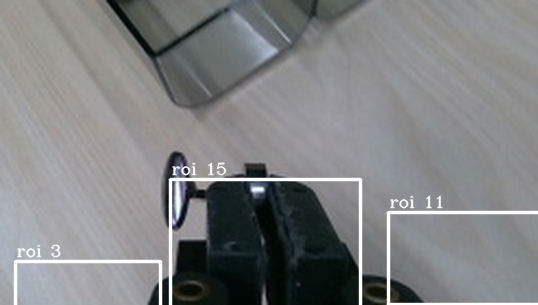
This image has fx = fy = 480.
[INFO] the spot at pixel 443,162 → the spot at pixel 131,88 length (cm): 11.8
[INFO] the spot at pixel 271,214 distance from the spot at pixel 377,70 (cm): 10.9
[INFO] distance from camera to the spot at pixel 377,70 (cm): 18.4
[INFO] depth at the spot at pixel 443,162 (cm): 17.1
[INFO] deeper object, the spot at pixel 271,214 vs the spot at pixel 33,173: spot at pixel 33,173
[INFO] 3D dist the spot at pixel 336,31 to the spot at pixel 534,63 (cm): 7.1
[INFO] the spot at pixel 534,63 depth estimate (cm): 18.5
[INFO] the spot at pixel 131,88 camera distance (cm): 18.4
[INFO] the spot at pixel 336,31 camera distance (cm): 19.1
